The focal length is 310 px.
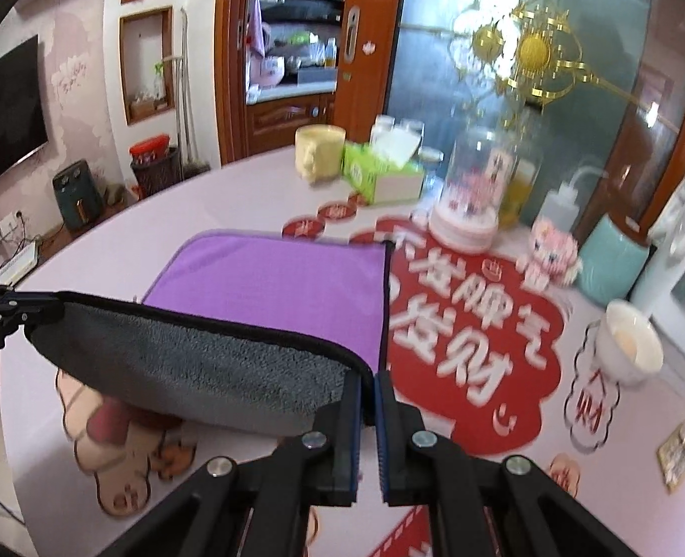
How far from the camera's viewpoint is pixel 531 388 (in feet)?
0.87

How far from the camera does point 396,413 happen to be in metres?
0.09

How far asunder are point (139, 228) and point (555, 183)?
28.61 inches

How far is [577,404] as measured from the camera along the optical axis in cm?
24.5

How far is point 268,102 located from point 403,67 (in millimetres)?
947

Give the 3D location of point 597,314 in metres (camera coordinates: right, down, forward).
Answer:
(0.392, 0.049, 0.349)

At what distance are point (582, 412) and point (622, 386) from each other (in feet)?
0.34

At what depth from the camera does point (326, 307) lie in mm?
328

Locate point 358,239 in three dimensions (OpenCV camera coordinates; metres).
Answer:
(0.022, -0.055, 0.429)

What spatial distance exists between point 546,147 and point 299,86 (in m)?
1.35

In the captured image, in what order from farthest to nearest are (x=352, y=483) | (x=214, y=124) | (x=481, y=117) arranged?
(x=214, y=124), (x=481, y=117), (x=352, y=483)

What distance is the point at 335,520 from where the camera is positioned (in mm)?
179

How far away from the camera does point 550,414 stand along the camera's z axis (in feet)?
0.79

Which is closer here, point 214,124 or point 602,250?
point 602,250

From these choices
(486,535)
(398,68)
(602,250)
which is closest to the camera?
(486,535)

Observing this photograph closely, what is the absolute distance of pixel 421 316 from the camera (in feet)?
1.09

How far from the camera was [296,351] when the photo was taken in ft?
0.42

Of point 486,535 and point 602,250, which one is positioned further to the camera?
point 602,250

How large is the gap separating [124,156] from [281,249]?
1.50 meters

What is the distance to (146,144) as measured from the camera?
1.09m

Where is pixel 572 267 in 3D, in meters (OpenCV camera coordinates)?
(0.332, -0.022, 0.353)

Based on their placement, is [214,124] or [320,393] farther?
[214,124]

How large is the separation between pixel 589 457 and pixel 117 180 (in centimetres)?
198.8
